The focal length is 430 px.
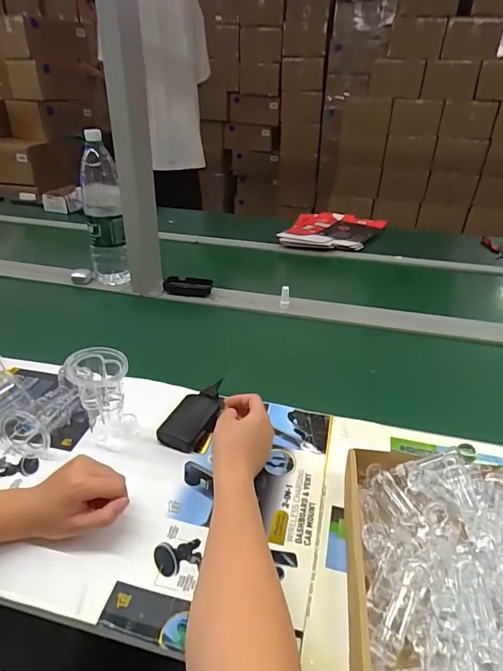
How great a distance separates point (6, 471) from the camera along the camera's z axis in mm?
532

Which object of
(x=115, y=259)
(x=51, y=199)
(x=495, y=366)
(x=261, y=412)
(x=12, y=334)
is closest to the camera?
(x=261, y=412)

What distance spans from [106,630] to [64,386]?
334 mm

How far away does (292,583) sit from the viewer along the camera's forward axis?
0.428 m

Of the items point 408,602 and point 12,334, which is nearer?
point 408,602

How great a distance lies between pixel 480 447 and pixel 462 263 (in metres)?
0.808

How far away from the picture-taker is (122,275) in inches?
41.43

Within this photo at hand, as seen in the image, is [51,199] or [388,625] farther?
[51,199]

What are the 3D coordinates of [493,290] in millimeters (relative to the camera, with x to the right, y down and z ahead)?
(706, -132, 1262)

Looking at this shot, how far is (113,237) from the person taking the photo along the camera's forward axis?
3.192ft

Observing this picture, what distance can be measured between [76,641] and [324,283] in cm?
110.1

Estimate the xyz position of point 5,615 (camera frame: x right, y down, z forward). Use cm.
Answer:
(-29.7, 33.7, 52.2)

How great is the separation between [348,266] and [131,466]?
950mm

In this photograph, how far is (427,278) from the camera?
127.7 centimetres

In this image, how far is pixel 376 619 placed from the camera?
0.367 metres

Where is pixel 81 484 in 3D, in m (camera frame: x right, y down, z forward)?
(-0.169, 0.148, 0.432)

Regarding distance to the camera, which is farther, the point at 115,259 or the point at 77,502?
the point at 115,259

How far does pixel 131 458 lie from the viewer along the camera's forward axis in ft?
1.823

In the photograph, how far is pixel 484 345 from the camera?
86.0 cm

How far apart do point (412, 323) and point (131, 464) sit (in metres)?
0.626

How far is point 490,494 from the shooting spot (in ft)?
1.443

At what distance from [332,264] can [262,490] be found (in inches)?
35.51

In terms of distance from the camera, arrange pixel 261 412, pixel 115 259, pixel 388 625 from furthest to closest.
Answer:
pixel 115 259
pixel 261 412
pixel 388 625
